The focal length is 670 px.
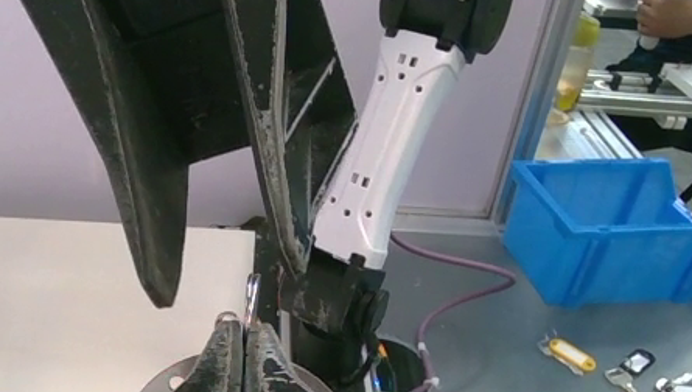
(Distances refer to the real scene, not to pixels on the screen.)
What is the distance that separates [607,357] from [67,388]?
55.4 centimetres

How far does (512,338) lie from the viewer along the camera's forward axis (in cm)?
73.8

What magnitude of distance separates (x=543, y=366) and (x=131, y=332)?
16.90 inches

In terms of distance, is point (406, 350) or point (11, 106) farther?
point (11, 106)

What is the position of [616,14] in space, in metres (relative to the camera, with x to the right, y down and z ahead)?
(0.594, -0.399, 1.629)

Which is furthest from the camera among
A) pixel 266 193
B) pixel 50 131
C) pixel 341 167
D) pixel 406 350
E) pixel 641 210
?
pixel 641 210

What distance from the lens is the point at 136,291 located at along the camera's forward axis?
2.393ft

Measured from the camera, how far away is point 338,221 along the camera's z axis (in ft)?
1.849

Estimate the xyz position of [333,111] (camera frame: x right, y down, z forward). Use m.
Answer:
(-0.005, -0.028, 0.231)

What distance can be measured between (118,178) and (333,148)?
2.93 inches

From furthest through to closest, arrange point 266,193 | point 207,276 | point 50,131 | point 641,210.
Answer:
point 641,210, point 50,131, point 207,276, point 266,193

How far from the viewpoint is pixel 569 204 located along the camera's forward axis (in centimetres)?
88.9

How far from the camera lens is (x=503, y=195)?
92.3 cm

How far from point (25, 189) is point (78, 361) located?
1.119 feet

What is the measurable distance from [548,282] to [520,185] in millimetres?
122

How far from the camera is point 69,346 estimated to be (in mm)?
643

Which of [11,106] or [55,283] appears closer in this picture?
[55,283]

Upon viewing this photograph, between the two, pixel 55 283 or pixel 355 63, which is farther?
pixel 355 63

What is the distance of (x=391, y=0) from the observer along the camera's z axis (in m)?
0.557

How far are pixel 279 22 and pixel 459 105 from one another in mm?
698

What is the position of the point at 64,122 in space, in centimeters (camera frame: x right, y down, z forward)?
(-35.9, -9.5, 82.2)

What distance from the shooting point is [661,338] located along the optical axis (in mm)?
771

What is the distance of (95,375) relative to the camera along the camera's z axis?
61.4cm
